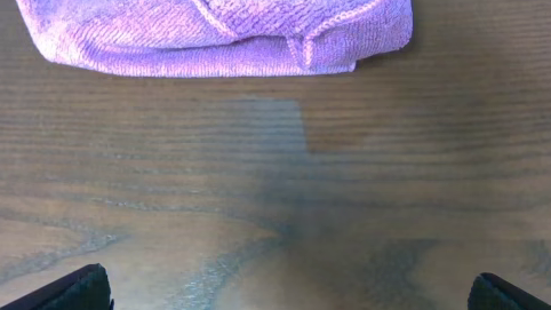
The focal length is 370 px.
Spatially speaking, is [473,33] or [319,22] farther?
[473,33]

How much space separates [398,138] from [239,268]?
0.109 metres

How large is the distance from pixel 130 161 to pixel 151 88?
0.045 m

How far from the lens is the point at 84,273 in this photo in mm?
87

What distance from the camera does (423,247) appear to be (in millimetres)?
182

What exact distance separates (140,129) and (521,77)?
0.221m

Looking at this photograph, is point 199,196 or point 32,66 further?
point 32,66

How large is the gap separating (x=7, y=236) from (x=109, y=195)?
0.178 feet

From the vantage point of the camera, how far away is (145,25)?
0.193 meters

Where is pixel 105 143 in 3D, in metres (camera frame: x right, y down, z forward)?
(-0.093, -0.006, 0.207)

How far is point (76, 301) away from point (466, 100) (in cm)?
20.8

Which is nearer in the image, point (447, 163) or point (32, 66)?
point (447, 163)

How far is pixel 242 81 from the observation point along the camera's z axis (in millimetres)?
216

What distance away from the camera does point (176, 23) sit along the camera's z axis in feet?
0.628

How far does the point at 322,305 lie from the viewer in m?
0.175

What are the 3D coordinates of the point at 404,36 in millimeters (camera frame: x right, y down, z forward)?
(64, -59, 183)

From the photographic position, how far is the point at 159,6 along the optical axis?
191 mm

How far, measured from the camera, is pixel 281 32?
19.3cm

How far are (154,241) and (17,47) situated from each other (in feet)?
0.493

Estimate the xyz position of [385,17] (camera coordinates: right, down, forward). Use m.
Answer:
(0.051, -0.063, 0.170)

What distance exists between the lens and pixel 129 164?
0.664ft
